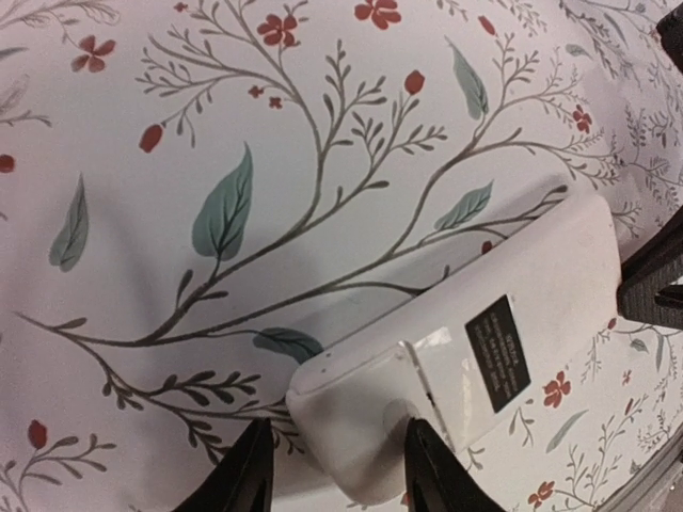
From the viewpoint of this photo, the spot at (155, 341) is 9.0 centimeters away.
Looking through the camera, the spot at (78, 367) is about 8.3 centimeters away.
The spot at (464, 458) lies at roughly 12.0 centimeters from the camera.
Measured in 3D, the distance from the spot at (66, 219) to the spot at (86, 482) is 8.5 centimeters.
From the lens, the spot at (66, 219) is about 8.2 centimeters away.
